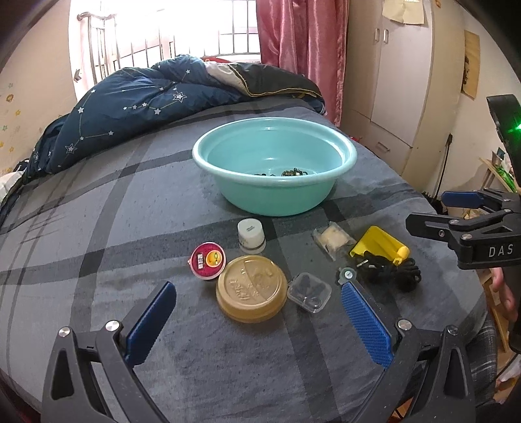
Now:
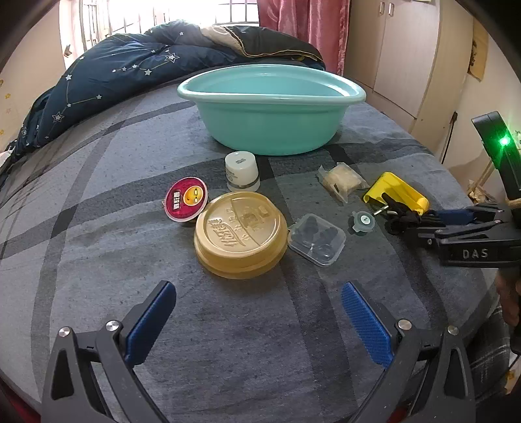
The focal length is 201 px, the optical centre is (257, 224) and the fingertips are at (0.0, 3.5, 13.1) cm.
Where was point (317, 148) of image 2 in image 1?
[314, 206]
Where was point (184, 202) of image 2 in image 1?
[207, 264]
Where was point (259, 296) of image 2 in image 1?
[266, 335]
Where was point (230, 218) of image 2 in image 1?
[244, 278]
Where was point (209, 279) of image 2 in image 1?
[229, 323]
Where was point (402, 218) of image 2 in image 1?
[379, 274]
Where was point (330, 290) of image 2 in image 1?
[318, 330]
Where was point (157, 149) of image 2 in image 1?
[175, 203]
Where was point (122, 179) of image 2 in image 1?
[146, 232]
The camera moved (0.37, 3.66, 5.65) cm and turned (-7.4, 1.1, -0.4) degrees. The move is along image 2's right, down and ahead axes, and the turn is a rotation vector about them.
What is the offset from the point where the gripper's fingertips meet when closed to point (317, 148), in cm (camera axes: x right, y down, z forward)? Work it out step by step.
Same point in image 1: (314, 206)
Lens distortion: too large to triangulate
Depth by eye ≈ 25.2 cm
Right of the camera ≈ 8.3 cm
Down from the camera ≈ -10.5 cm
From the fingertips = (right, down, depth) - fingertips = (8.3, -10.5, 25.2) - (0.0, 3.5, 13.1) = (8.3, -14.0, 12.1) cm
Between the fingers? no
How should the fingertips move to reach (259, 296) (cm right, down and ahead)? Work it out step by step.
Same point in image 1: (266, 335)
Lens distortion: too large to triangulate
Depth by eye ≈ 14.3 cm
Right of the camera ≈ 0.2 cm
Down from the camera ≈ 5.4 cm
From the fingertips = (right, down, depth) - fingertips = (0.2, 5.4, 14.3) - (0.0, 3.5, 13.1) = (0.2, 1.9, 1.2) cm
Between the fingers? no
